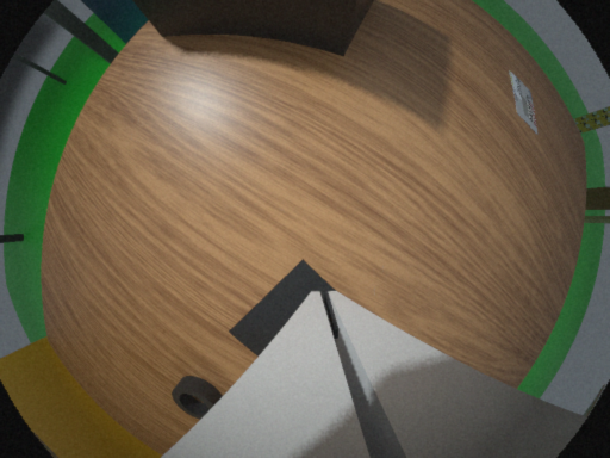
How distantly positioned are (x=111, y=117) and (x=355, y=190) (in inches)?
10.30

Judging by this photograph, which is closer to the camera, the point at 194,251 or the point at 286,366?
the point at 286,366

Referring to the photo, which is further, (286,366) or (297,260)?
(297,260)

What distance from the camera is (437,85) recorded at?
0.136m

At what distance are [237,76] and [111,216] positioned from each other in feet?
0.560

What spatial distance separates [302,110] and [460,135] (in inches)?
5.46

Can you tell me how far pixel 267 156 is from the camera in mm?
139

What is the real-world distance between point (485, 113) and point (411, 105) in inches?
3.87

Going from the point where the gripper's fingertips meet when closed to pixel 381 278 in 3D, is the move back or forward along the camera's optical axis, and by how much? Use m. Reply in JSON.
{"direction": "forward", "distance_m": 0.023}

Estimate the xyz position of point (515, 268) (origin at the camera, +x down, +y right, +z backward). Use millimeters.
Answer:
(42, 223, -142)

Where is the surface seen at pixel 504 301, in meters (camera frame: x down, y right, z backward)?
(0.076, 0.211, -0.143)

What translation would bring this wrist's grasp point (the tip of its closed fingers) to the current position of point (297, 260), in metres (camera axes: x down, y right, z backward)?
(-0.017, -0.016, -0.023)

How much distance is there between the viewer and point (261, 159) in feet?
0.455

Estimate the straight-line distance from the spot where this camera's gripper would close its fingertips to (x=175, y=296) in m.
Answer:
0.119

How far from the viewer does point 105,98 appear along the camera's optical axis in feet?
0.443

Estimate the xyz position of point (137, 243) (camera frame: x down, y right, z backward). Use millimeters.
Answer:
(13, -143, -141)

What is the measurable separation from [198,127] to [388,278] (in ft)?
0.606

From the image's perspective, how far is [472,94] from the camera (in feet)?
0.444

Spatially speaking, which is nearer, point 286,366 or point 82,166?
point 286,366

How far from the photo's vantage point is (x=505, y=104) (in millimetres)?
135

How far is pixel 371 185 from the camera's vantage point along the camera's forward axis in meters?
0.139

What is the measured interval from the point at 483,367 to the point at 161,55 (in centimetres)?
50.5

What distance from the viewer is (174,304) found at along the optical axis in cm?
14.3

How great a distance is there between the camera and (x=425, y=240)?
141 mm
